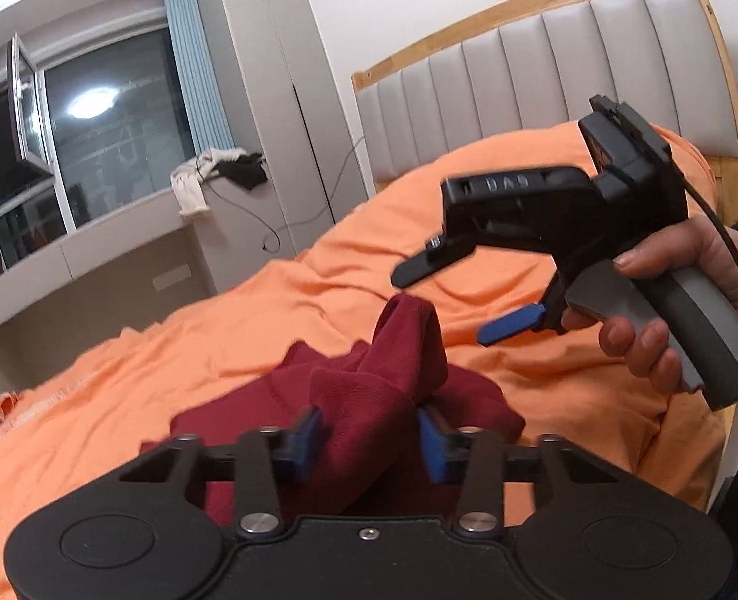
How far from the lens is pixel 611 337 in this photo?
0.162m

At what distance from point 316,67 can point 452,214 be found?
2.140 metres

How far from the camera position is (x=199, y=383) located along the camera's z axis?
1.417 ft

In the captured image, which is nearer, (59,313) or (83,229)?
(83,229)

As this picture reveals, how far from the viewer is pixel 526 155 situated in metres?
0.564

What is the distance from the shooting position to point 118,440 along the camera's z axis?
1.111ft

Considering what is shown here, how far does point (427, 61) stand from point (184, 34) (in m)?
1.778

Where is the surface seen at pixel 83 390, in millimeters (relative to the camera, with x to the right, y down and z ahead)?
(-486, 141, 483)

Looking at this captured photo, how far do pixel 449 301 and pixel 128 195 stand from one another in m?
2.461

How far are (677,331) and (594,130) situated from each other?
12.4cm

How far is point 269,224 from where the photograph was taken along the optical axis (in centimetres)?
185.1

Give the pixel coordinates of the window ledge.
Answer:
(116, 221)

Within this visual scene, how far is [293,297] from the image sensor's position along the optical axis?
0.569 meters

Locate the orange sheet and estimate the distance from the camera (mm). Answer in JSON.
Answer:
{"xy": [216, 341], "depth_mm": 543}

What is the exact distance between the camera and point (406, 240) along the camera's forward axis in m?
0.579

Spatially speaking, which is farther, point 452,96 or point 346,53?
point 346,53

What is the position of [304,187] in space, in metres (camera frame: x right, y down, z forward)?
(-0.347, -0.607, 1.929)

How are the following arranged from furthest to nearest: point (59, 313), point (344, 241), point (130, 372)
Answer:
point (59, 313) → point (344, 241) → point (130, 372)

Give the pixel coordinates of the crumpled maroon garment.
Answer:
[380,376]

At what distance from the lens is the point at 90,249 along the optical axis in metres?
1.369
